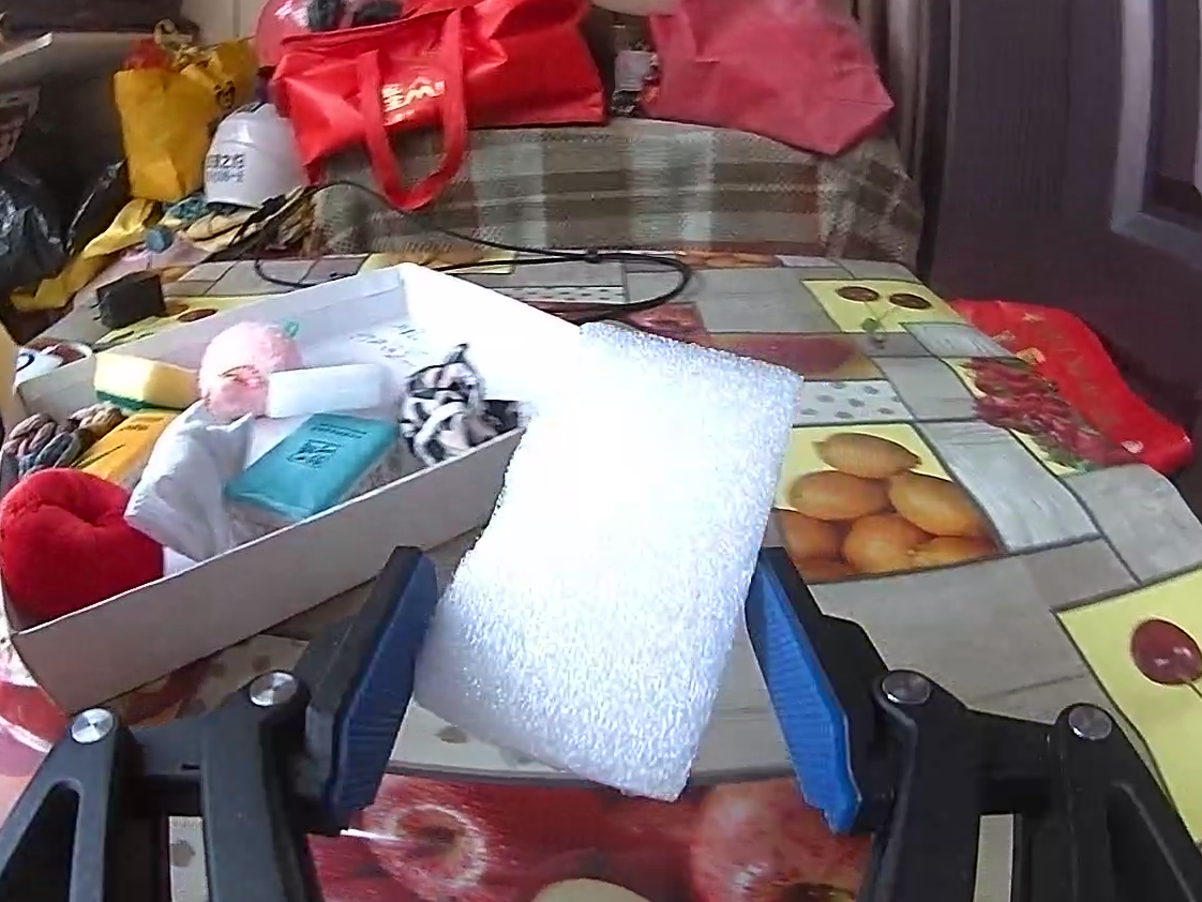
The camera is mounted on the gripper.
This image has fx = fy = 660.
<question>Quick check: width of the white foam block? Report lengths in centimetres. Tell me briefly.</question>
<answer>Approximately 4.6 centimeters.</answer>
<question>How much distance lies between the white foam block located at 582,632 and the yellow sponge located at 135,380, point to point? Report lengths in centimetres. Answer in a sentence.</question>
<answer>It's about 32.4 centimeters.</answer>
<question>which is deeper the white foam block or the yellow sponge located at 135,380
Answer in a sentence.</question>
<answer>The yellow sponge is further.</answer>
